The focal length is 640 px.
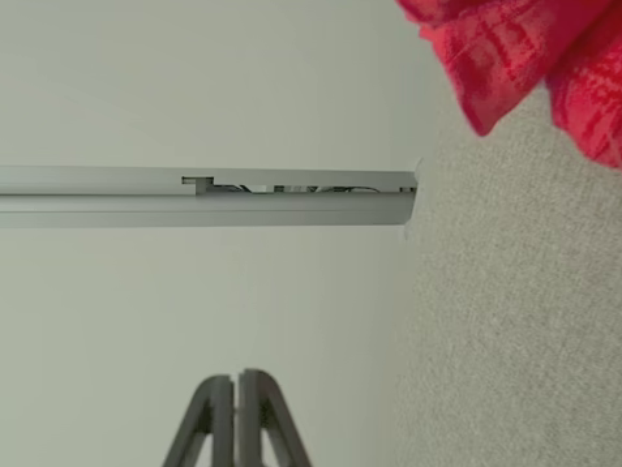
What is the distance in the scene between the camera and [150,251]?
0.738 m

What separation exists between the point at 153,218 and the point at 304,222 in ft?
0.567

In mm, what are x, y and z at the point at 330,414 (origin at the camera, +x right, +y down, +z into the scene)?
(24, 237, 836)

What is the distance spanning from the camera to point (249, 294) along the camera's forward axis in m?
0.770

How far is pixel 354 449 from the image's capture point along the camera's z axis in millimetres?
849

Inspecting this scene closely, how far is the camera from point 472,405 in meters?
0.322

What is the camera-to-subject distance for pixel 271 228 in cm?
75.1

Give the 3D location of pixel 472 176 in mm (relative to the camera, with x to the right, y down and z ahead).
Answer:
(80, -28, 348)

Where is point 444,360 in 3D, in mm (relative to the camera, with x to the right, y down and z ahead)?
(74, 72, 371)

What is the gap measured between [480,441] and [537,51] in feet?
0.697

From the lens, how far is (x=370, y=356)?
810 mm

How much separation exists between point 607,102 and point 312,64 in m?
0.571

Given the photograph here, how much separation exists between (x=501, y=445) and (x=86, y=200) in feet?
1.834

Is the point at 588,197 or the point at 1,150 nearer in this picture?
the point at 588,197

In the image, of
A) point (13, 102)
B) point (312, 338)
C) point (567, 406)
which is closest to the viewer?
point (567, 406)

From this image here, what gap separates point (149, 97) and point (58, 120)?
101 millimetres

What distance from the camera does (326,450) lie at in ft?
2.777

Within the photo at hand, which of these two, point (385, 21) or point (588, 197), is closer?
point (588, 197)

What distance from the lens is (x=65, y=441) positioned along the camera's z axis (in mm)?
797

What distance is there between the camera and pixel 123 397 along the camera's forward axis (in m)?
0.789

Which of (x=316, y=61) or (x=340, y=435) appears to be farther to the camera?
(x=340, y=435)

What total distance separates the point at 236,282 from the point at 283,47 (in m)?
0.262

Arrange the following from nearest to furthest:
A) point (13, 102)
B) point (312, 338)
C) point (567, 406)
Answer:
point (567, 406) → point (13, 102) → point (312, 338)
